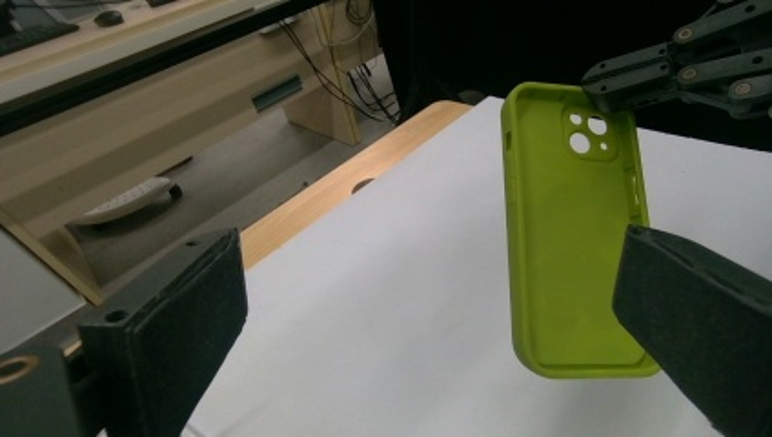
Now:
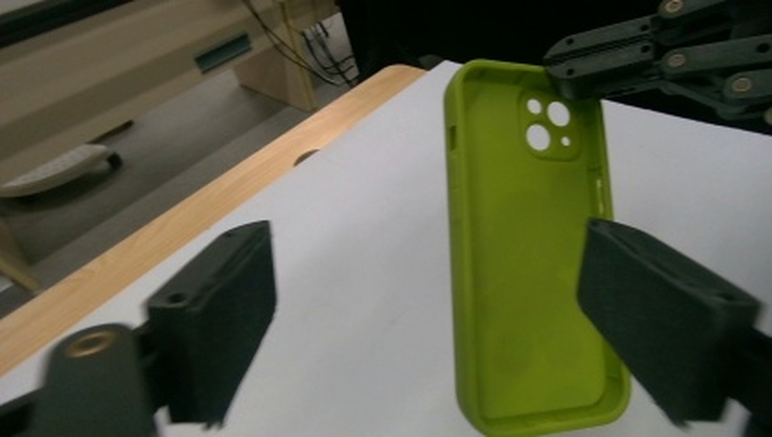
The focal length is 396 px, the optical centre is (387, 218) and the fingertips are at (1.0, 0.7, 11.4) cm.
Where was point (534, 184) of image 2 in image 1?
[577, 179]
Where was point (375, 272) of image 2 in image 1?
[431, 285]
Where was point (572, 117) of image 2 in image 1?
[609, 127]
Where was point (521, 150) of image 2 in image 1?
[565, 152]
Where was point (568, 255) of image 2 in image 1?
[609, 237]
